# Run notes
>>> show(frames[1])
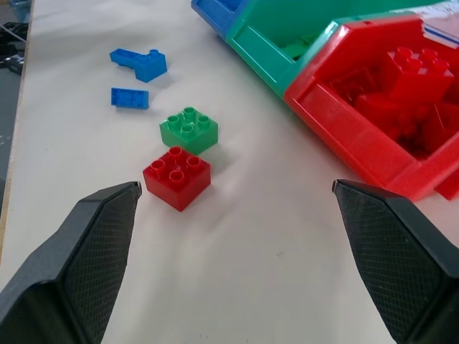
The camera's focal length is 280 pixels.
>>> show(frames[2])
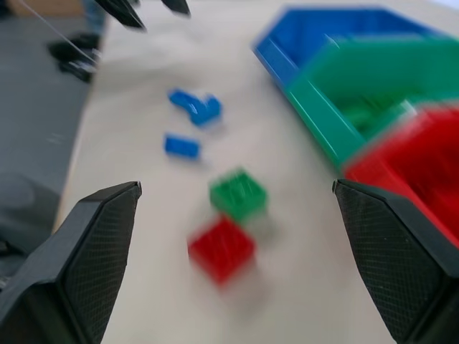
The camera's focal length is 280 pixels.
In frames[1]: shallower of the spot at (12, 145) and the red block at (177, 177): the red block at (177, 177)
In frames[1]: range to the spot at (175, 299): 13.8 centimetres
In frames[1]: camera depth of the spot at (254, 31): 26.4 centimetres
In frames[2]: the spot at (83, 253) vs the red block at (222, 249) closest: the spot at (83, 253)
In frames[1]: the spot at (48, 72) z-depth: 29.4 centimetres
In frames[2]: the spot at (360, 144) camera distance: 20.1 centimetres
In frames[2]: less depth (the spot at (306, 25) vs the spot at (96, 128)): the spot at (96, 128)
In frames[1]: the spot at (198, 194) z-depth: 18.6 centimetres
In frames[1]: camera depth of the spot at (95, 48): 33.3 centimetres
